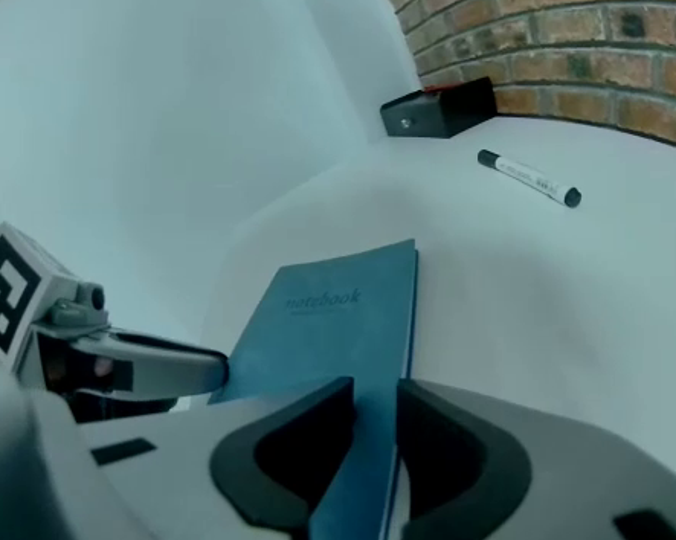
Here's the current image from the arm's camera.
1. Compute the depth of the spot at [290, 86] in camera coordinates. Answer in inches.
19.7 inches.
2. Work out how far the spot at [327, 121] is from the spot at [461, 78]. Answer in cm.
33.5 centimetres.
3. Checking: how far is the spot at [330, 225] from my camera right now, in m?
0.299 metres.
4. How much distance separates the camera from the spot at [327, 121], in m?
0.538 metres.
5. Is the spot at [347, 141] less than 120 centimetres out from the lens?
Yes.
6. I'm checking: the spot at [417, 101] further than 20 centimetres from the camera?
Yes.
